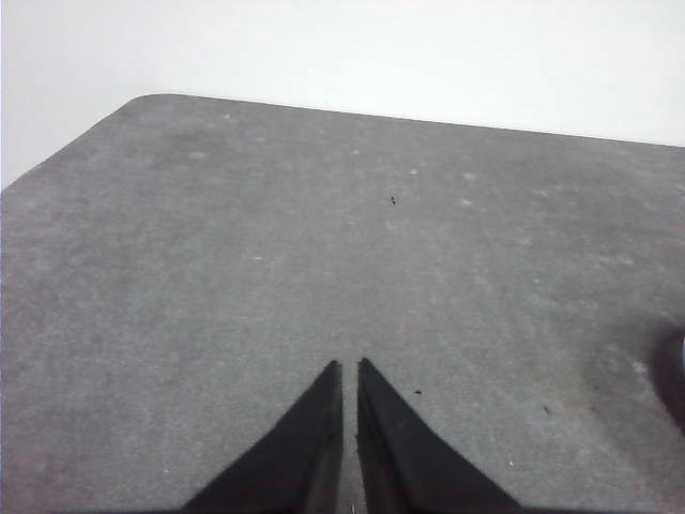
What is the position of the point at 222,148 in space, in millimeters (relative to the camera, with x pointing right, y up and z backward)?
(-146, 124, -554)

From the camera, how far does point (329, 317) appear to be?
324 millimetres

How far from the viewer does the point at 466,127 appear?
0.71 metres

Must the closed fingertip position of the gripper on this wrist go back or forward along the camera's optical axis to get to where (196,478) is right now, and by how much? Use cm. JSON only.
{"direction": "forward", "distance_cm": 9.8}

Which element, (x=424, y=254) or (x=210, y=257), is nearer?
(x=210, y=257)

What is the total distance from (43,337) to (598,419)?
320 millimetres

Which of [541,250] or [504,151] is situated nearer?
[541,250]

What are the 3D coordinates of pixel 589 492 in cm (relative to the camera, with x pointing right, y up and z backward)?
(11.4, -11.3, -23.4)

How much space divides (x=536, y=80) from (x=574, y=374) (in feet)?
1.71

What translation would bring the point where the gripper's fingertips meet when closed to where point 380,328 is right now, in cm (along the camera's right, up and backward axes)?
(1.9, -1.7, -19.7)

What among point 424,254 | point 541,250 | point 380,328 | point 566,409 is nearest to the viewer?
point 566,409

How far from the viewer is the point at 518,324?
336mm

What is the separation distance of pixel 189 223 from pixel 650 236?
43.1cm

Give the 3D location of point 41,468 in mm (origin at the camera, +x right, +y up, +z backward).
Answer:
(-138, -94, -217)

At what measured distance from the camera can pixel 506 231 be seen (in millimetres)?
452

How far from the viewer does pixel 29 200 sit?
41.3cm

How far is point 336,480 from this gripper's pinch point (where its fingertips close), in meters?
0.03

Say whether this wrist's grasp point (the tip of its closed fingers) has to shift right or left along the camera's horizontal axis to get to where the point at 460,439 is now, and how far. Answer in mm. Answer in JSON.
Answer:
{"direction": "right", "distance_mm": 56}

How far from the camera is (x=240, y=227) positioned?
0.41 m

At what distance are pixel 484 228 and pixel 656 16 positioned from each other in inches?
17.78

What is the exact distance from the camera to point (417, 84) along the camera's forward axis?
0.69m

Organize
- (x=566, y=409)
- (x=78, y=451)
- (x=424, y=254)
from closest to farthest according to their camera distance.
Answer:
(x=78, y=451) → (x=566, y=409) → (x=424, y=254)

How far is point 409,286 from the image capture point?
1.190 feet

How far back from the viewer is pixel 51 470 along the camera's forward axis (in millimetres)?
217

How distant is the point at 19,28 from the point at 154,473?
67.2 centimetres

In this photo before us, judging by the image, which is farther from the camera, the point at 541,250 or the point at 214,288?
the point at 541,250

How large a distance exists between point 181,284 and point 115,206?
0.13m
